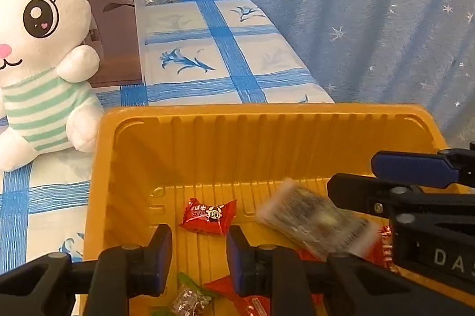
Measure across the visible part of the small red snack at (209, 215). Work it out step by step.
Physical size ≈ 3.6 cm
Edge pixels: (184, 213), (233, 217)
Apparent size = √((233 - 184)² + (217 - 213)²) = 49 px
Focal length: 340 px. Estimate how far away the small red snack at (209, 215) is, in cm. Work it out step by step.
Depth = focal length · physical size / apparent size = 340 · 3.6 / 49 = 25.0 cm
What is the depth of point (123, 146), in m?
0.23
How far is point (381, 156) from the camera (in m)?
0.18
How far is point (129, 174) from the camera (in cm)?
23.4
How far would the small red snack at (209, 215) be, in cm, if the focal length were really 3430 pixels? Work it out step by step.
Depth = focal length · physical size / apparent size = 3430 · 3.6 / 49 = 252.0 cm
